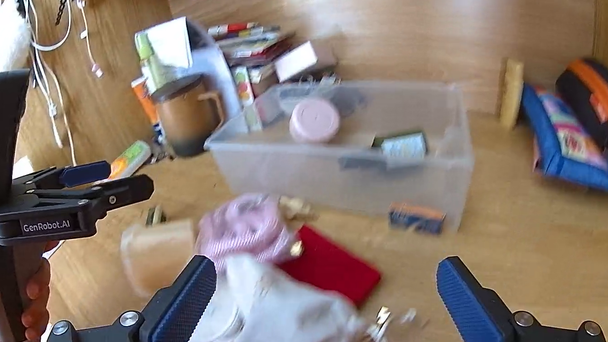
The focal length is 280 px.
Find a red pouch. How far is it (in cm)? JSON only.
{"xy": [330, 268], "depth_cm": 20.6}
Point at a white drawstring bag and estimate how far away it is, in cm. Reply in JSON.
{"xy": [275, 336], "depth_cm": 12.1}
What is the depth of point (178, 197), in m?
0.339
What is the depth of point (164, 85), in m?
0.390
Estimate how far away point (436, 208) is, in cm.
22.6
